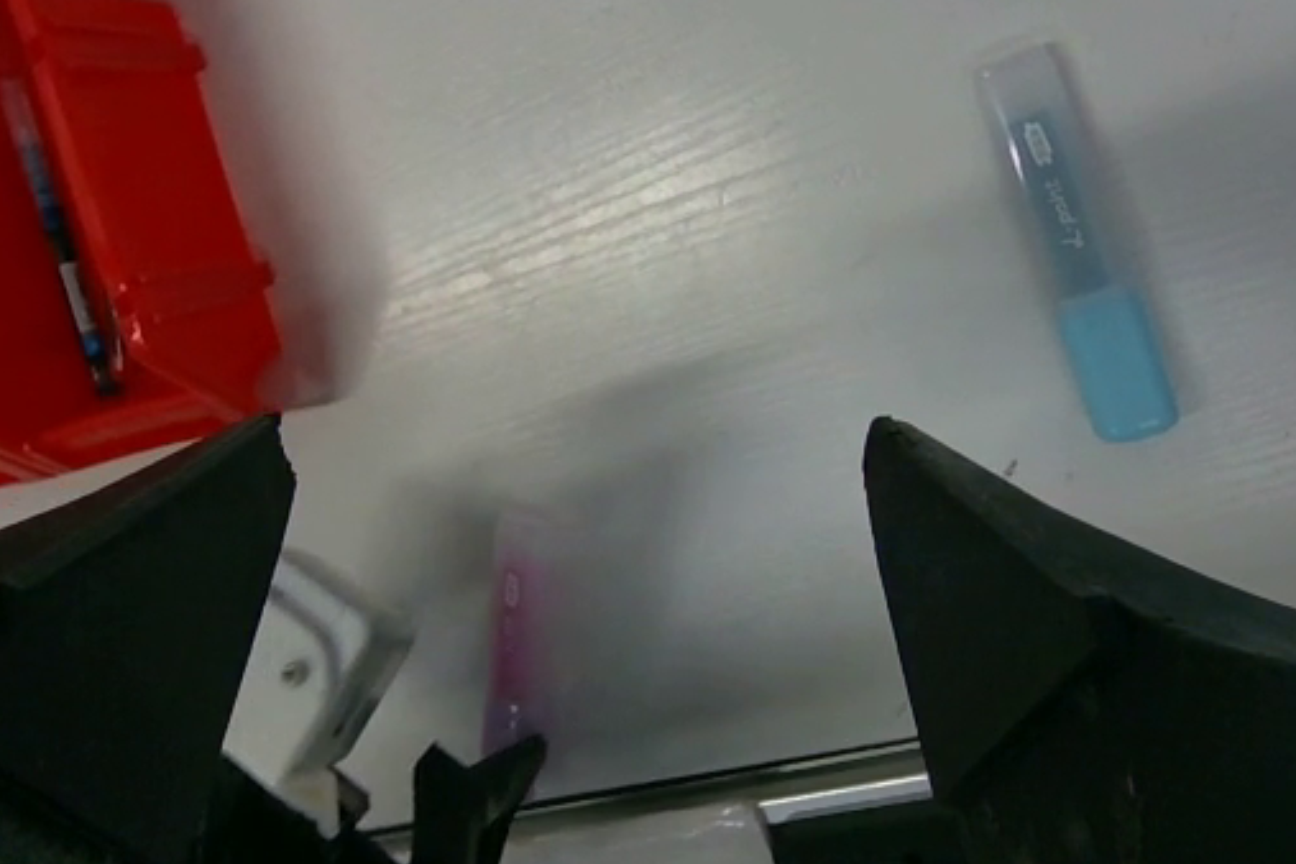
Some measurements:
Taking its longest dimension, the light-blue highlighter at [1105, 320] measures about 5 inches.
